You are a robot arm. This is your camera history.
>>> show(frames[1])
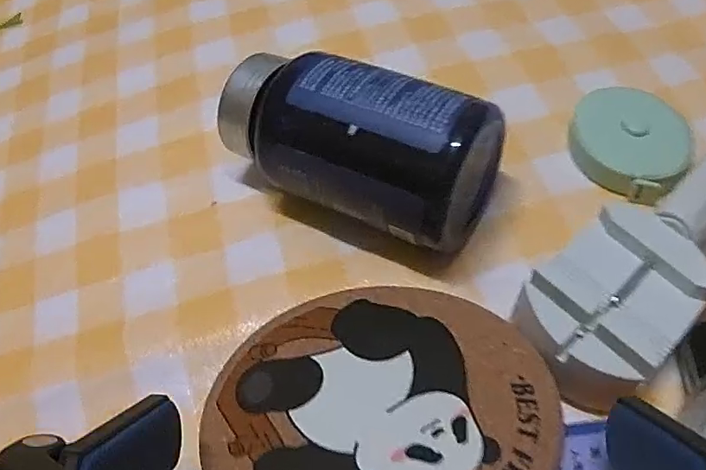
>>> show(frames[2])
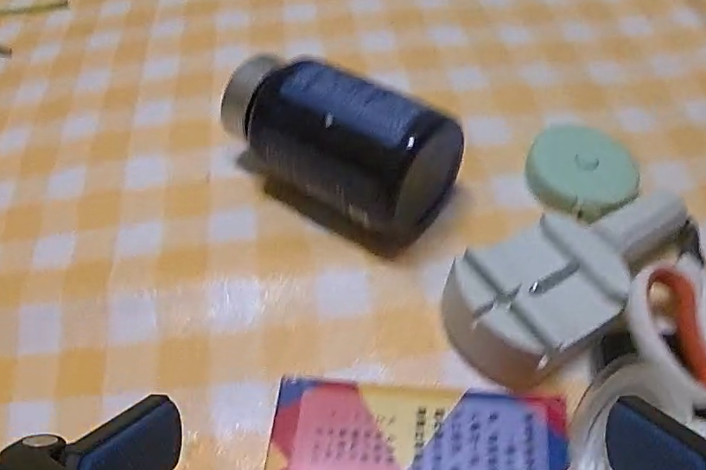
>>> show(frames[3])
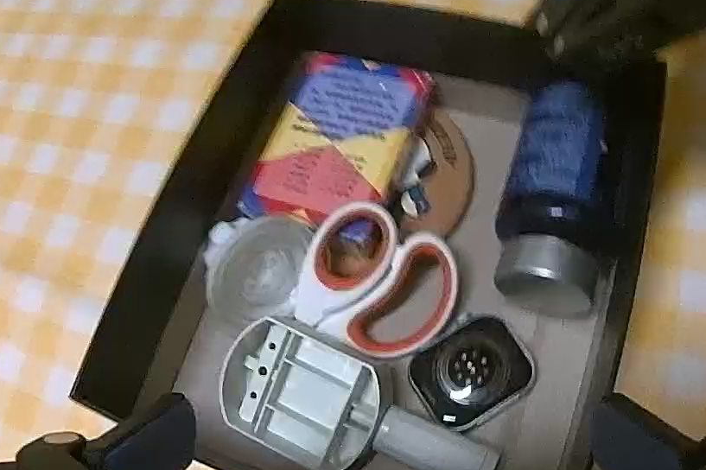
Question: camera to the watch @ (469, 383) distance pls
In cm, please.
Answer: 25 cm

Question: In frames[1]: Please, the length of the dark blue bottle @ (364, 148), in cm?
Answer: 10 cm

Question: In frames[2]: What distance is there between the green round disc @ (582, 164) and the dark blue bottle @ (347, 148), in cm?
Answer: 10 cm

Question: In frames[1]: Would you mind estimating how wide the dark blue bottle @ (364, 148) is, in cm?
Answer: 5 cm

